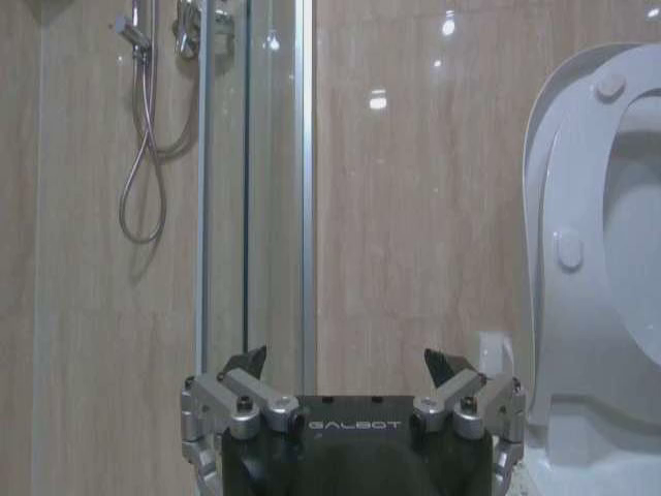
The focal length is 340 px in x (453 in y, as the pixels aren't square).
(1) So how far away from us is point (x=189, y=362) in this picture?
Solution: Depth: 35.5 inches.
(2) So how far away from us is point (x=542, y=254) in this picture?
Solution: Depth: 18.7 inches.
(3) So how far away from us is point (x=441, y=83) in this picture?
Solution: Depth: 34.6 inches.
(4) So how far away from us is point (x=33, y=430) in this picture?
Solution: Depth: 37.7 inches.
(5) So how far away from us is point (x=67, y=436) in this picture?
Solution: Depth: 37.0 inches.
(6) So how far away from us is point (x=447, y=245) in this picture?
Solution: Depth: 33.5 inches.
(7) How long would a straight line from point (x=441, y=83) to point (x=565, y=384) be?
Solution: approx 24.9 inches
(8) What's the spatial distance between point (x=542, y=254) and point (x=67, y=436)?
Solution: Best guess: 47.3 inches.
